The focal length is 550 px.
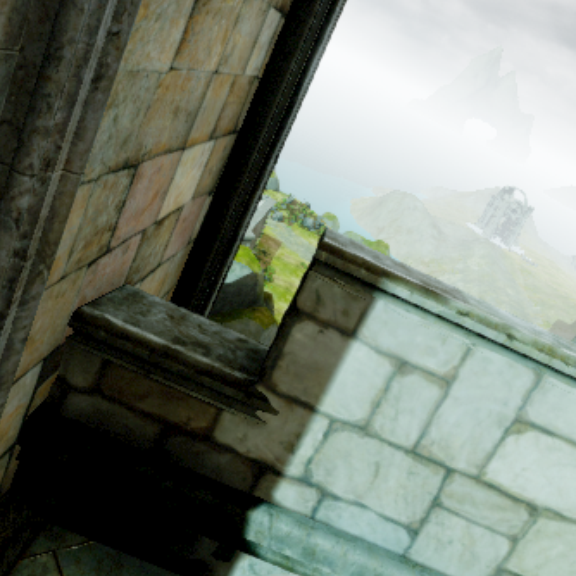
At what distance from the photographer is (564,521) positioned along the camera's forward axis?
2.71 metres

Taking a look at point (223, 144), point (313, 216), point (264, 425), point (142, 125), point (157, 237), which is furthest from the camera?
point (313, 216)

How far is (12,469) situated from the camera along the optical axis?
305 centimetres

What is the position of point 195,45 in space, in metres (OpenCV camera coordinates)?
(-0.41, -1.11, 2.48)

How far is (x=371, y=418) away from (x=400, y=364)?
0.99 feet

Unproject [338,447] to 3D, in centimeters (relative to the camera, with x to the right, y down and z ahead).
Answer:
(26, 76, 275)

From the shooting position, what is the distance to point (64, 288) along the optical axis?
2.48m

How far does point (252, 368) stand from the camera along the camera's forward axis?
292 centimetres

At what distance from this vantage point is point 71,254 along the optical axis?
92.8 inches

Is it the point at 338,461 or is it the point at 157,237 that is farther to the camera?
the point at 157,237

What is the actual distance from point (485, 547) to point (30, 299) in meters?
2.40

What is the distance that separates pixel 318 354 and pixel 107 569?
62.0 inches

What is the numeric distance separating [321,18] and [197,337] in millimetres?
2523

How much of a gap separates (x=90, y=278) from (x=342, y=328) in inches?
46.8

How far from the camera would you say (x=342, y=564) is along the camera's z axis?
9.39 feet

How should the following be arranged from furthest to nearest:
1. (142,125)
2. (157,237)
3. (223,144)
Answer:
(223,144), (157,237), (142,125)

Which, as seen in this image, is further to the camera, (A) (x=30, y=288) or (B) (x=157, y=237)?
(B) (x=157, y=237)

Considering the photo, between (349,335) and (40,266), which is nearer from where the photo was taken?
(40,266)

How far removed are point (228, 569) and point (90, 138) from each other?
2.37 metres

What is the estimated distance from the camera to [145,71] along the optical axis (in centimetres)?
213

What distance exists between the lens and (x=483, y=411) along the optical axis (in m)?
2.55

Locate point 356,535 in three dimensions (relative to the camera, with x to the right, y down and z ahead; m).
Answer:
(0.37, 1.24, 2.92)

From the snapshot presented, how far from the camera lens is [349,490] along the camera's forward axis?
282cm
